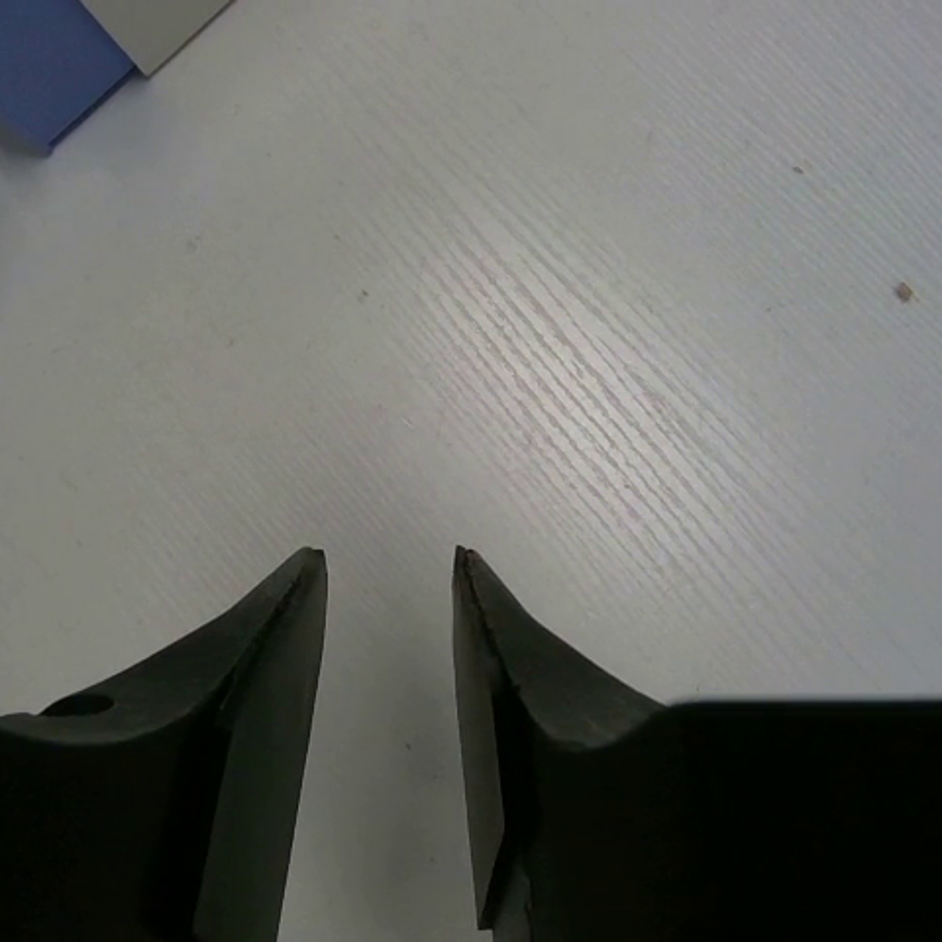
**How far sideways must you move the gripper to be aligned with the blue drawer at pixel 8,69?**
Left: 137 mm.

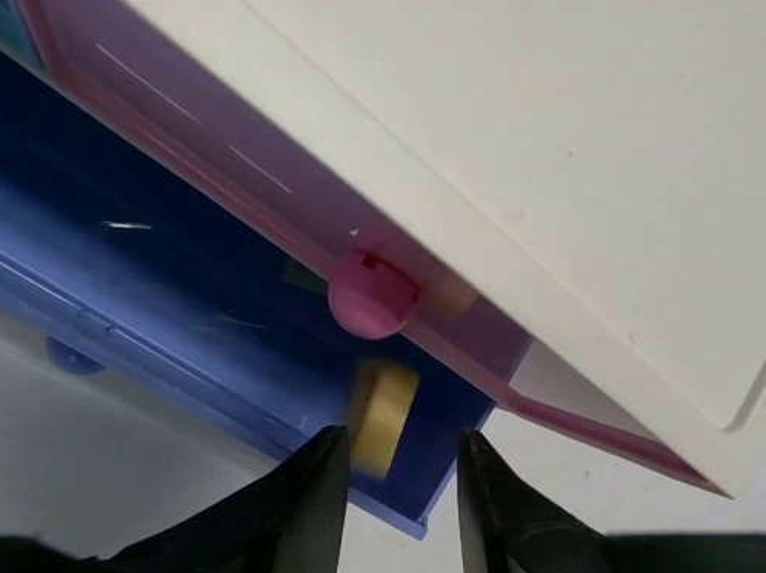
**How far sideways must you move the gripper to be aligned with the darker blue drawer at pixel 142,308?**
Left: 96 mm.

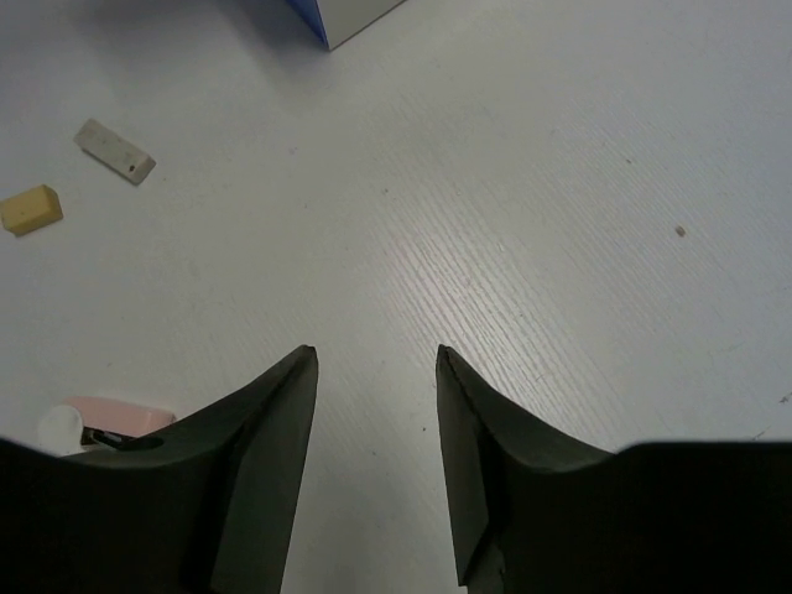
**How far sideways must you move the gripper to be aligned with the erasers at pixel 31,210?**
Left: 236 mm.

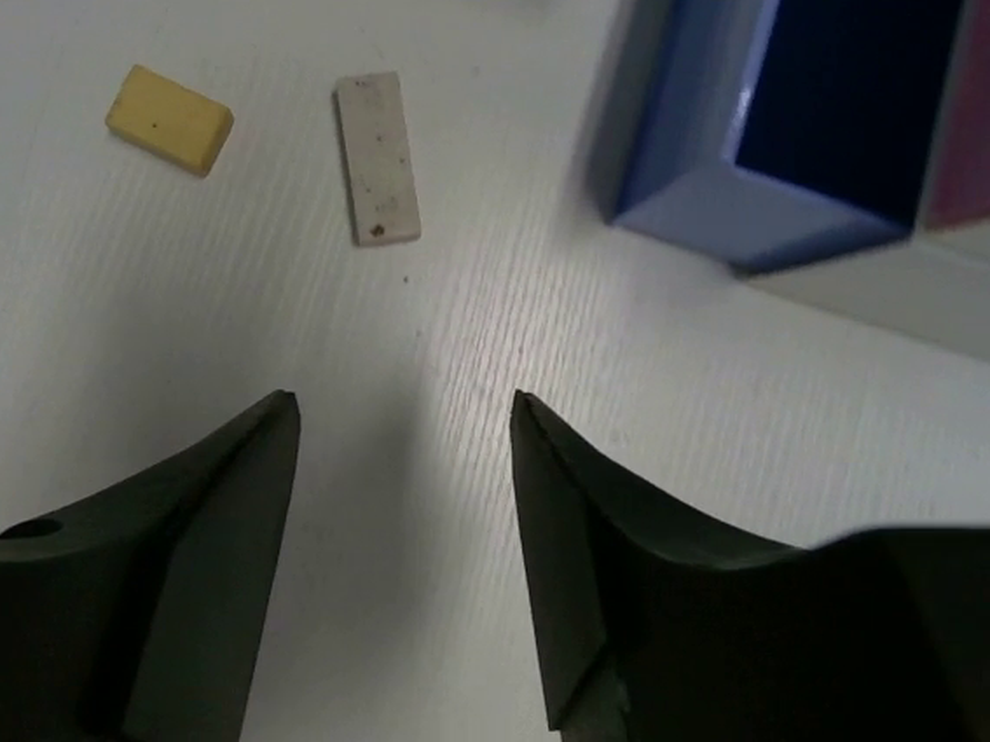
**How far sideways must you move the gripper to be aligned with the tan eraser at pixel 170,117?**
Left: 77 mm.

